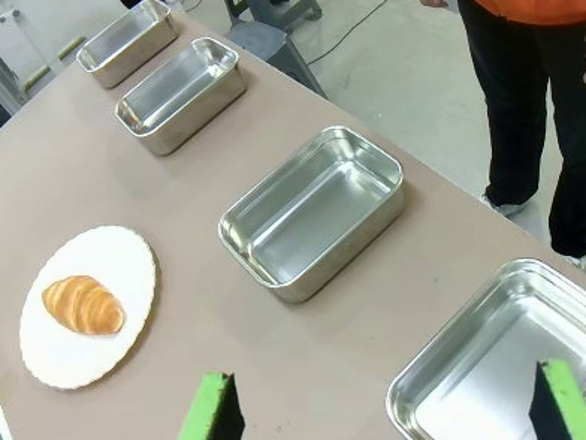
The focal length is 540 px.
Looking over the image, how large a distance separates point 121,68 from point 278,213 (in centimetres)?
48.2

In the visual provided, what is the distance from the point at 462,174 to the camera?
64.52 inches

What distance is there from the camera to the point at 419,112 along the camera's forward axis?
1844 mm

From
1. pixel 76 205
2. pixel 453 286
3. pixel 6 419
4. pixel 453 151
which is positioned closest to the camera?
pixel 453 286

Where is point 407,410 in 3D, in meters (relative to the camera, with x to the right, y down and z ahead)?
(0.094, 0.162, 0.429)

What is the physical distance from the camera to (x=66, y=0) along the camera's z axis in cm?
329.6

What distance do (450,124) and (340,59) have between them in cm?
62.3

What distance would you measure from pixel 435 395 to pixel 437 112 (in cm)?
151.7

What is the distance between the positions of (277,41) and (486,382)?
138.3 cm

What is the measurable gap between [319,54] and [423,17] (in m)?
0.474

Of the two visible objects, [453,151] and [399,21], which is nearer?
[453,151]

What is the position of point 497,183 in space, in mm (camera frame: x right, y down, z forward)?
(560, -104, 1409)

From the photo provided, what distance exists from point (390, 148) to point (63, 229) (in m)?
0.484

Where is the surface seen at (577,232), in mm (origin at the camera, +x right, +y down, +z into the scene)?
(696, 29, 1194)

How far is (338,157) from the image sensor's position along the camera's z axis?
2.001ft

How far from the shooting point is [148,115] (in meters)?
0.804

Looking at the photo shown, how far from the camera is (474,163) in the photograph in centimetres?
163.7

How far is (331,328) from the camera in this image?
52.0cm

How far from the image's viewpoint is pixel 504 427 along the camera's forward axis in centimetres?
41.0

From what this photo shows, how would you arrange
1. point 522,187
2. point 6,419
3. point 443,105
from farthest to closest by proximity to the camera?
point 443,105
point 522,187
point 6,419

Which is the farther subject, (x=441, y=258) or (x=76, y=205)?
(x=76, y=205)

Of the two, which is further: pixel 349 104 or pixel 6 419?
pixel 349 104

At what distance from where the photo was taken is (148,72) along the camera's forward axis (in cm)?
90.1
